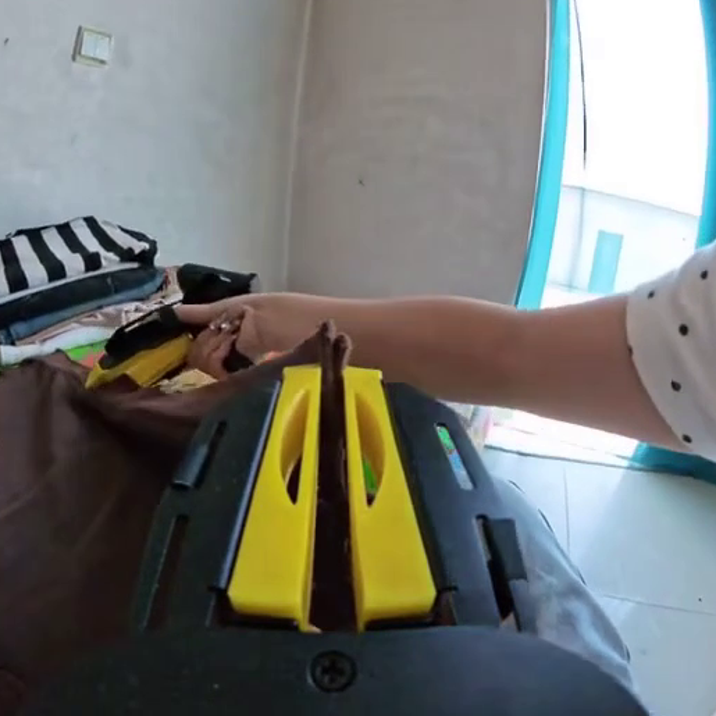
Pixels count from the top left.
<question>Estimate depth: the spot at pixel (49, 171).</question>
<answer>2.9 feet.</answer>
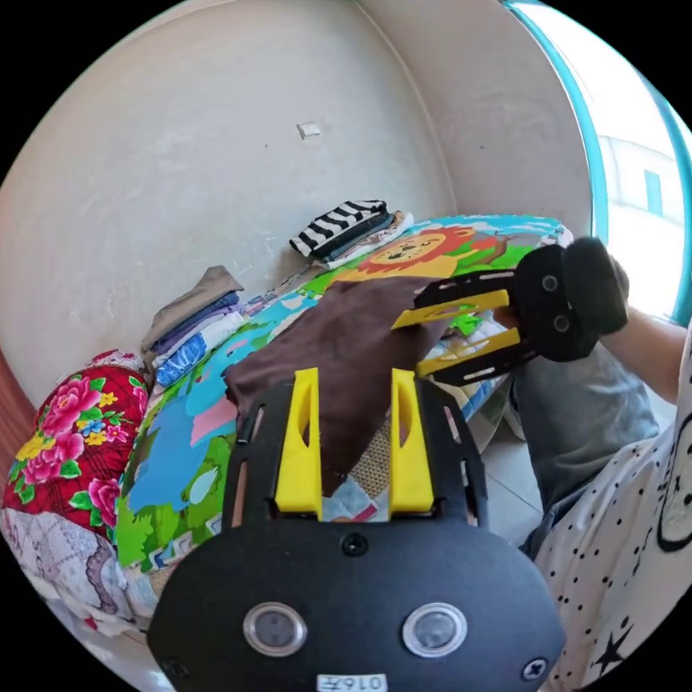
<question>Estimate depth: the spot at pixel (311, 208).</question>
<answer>4.2 feet.</answer>
